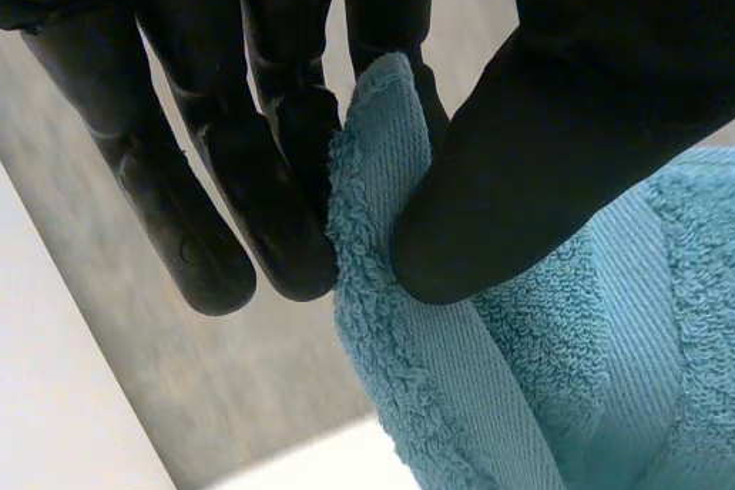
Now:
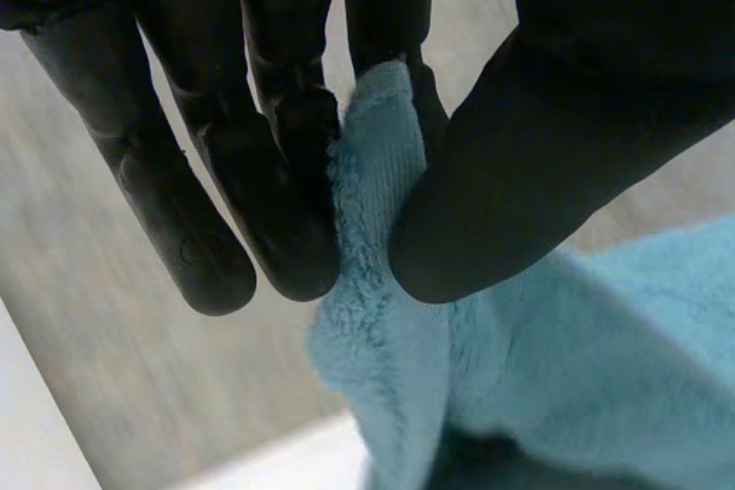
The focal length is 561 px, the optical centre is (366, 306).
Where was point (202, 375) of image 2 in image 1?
[254, 378]
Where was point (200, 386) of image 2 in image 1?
[251, 388]
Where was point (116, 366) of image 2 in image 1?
[178, 370]
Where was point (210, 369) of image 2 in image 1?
[260, 373]
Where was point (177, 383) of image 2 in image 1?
[231, 385]
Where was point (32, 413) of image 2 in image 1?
[112, 415]
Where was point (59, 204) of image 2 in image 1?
[127, 228]
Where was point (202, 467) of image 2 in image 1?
[254, 458]
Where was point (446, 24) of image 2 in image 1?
[478, 60]
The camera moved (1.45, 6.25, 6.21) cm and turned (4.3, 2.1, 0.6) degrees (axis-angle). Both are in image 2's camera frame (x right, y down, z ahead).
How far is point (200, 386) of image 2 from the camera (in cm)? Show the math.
In image 1: (251, 388)
Lens distortion: small
Corrected for the turn = (251, 388) rotated by (-4.3, -2.1, -0.6) degrees = (229, 434)
Parallax in y = 434 - 386 = 48 px
Pixels from centre = 434 - 306 = 128 px
Depth = (focal length * move down - pixels from centre * move ahead) / parallax = (561 * 6.25 - 128 * 6.21) / 48 = (3506.25 - 794.88) / 48 = 2711.37 / 48 = 56.5 cm
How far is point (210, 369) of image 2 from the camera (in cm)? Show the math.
In image 1: (260, 373)
Lens distortion: small
Corrected for the turn = (260, 373) rotated by (-4.3, -2.1, -0.6) degrees = (238, 418)
Parallax in y = 418 - 369 = 49 px
Pixels from centre = 418 - 306 = 112 px
Depth = (focal length * move down - pixels from centre * move ahead) / parallax = (561 * 6.25 - 112 * 6.21) / 49 = (3506.25 - 695.52) / 49 = 2810.73 / 49 = 57.4 cm
